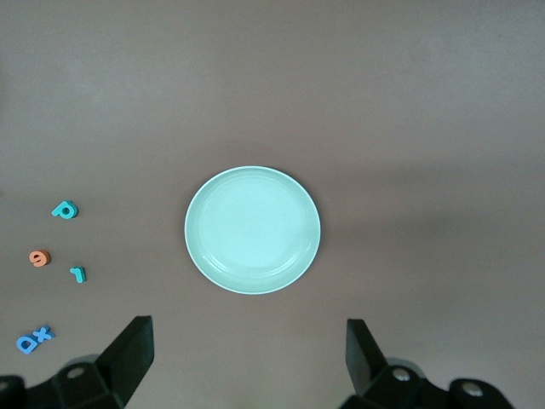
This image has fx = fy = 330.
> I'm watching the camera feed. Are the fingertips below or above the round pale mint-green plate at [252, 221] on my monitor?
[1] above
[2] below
2
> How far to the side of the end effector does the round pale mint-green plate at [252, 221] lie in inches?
Left by 0.8 inches.
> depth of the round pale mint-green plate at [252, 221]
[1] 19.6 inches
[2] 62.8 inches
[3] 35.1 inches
1
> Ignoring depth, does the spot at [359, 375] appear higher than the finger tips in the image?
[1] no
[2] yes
1
